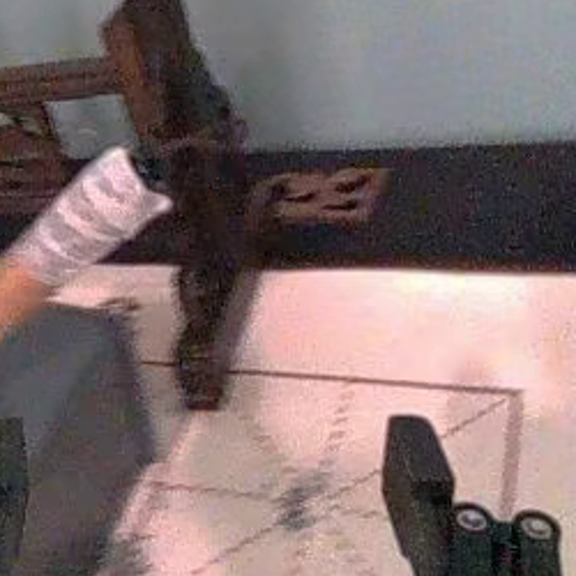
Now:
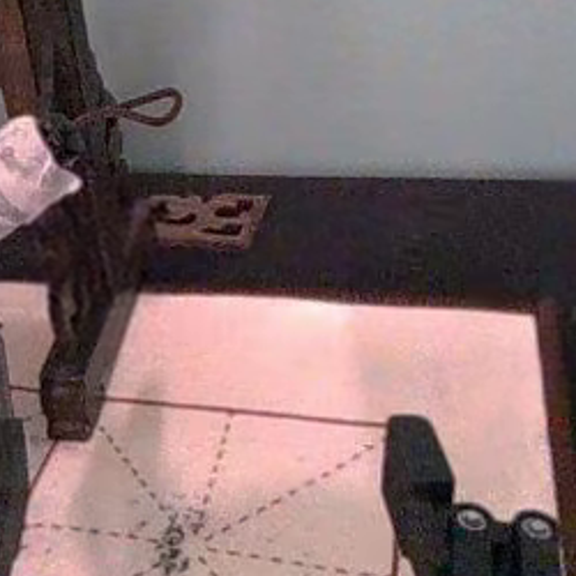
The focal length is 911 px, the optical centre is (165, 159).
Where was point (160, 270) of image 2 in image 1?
[281, 249]
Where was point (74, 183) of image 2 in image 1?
[162, 203]
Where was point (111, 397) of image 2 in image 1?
[240, 369]
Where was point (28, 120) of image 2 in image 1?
[121, 152]
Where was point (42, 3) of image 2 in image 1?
[148, 17]
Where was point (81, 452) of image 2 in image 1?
[214, 420]
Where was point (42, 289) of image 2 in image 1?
[175, 270]
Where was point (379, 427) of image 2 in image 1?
[492, 393]
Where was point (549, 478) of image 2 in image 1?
out of view
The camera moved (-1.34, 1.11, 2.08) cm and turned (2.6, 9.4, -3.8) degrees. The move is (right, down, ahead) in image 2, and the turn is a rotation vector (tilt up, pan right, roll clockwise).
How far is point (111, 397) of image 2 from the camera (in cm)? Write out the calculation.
In image 1: (240, 369)
Lens distortion: small
With the camera's turn undone = (240, 369) rotated by (-2.6, -9.4, 3.8) degrees = (75, 413)
Shift in x = 75 - 111 = -36 px
Pixels from centre = 75 - 165 = -90 px
Depth = (focal length * move right - pixels from centre * move ahead) / shift = (911 * (-1.34) - (-90) * 2.08) / (-36) = (-1220.74 - (-187.2)) / (-36) = -1033.54 / (-36) = 28.7 cm
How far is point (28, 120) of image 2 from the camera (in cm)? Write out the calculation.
In image 1: (121, 152)
Lens distortion: small
With the camera's turn undone = (121, 152) rotated by (-2.6, -9.4, 3.8) degrees = (-32, 186)
Shift in y = 186 - 120 = 66 px
Pixels from centre = 186 - 159 = 27 px
Depth = (focal length * move down - pixels from centre * move ahead) / shift = (911 * 1.11 - 27 * 2.08) / 66 = (1011.21 - 56.16) / 66 = 955.05 / 66 = 14.5 cm
